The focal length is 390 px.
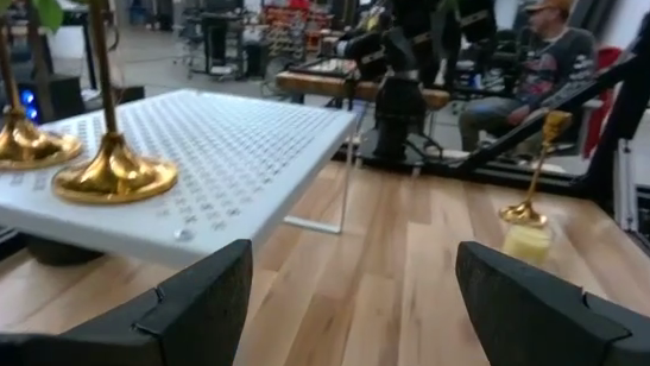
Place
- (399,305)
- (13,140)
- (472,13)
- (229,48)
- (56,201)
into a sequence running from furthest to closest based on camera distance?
(229,48) > (472,13) > (399,305) > (13,140) > (56,201)

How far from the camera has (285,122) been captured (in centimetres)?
39.3

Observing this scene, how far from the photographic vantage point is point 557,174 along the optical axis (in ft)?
2.412

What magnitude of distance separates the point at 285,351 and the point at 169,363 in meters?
0.284

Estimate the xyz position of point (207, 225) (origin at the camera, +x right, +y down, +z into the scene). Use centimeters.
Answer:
(-6.0, 2.2, 19.5)

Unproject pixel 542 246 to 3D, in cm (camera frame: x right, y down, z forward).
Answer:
(25.9, 7.6, 45.6)

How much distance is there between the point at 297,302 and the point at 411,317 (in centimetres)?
11.2

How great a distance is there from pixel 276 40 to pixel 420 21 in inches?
158.45

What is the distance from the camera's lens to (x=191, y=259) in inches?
6.95

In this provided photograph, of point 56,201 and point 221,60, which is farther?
point 221,60

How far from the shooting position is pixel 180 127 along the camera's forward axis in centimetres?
35.0

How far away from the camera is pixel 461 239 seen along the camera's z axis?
517 millimetres

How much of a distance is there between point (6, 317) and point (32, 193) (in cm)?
19.8

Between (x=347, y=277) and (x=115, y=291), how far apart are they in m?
0.236

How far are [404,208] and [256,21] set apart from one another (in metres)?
4.136

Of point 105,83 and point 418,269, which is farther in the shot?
point 418,269

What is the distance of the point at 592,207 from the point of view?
657 mm

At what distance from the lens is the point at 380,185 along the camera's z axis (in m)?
0.668

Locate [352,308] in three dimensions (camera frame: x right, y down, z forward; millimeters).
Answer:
(27, 124, 375)

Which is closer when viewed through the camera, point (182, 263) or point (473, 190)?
point (182, 263)

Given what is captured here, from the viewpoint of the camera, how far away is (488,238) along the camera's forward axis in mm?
527

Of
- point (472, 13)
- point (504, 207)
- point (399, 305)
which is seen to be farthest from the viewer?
point (504, 207)

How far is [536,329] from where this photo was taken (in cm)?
7.3
